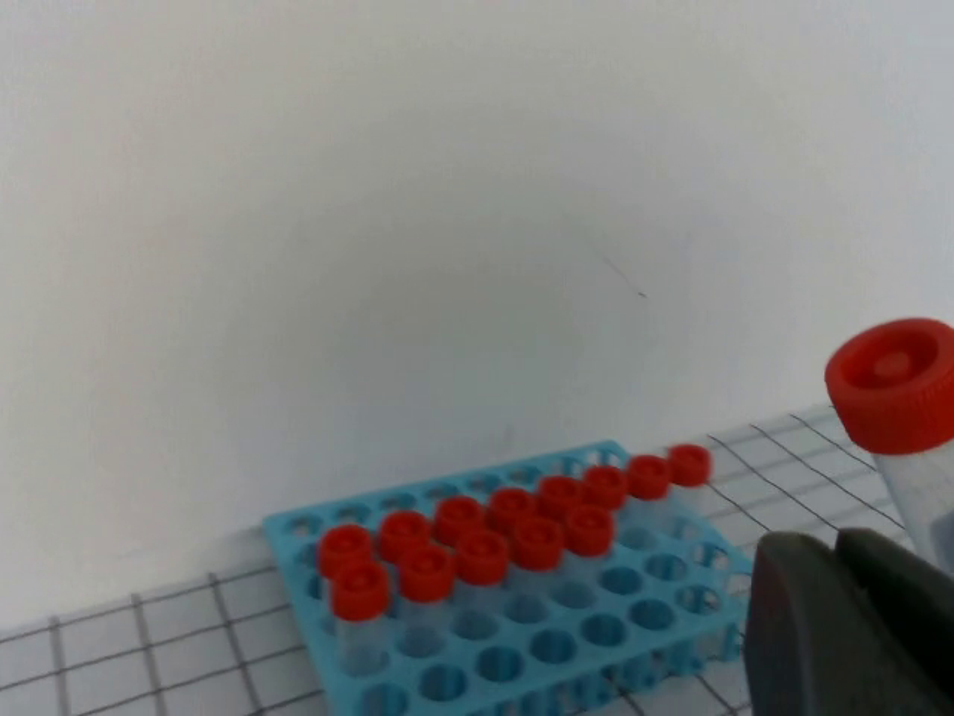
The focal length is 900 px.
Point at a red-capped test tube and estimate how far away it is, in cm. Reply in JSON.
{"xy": [359, 588], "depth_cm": 45.6}
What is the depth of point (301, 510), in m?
0.60
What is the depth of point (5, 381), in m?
0.51
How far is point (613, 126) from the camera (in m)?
0.61
